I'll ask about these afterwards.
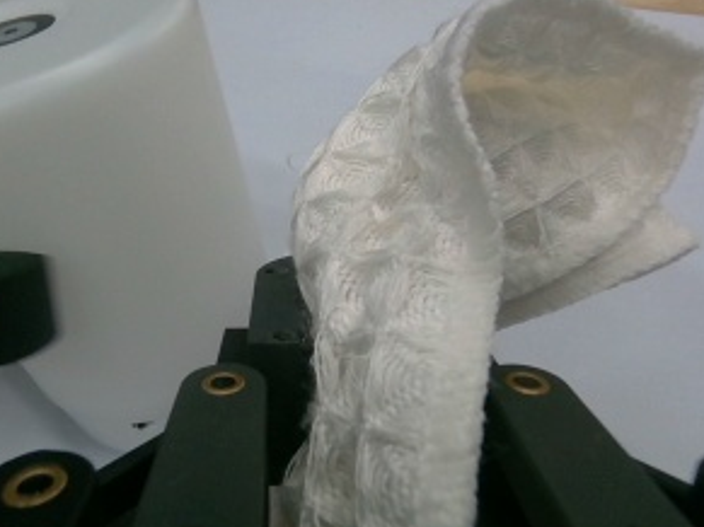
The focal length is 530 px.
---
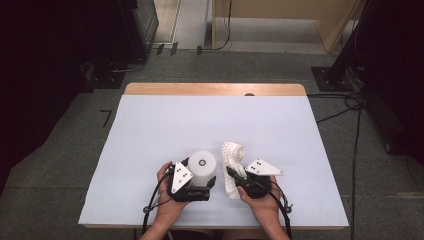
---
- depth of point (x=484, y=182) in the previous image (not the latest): 7.0 centimetres.
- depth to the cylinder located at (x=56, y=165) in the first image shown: 9.6 centimetres.
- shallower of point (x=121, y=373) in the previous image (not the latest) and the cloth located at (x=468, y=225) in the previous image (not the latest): The cloth located at (x=468, y=225) in the previous image (not the latest).
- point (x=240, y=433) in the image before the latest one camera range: 6.3 centimetres.
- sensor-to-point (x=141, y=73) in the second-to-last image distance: 9.9 centimetres.
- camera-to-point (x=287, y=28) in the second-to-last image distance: 40.1 centimetres.
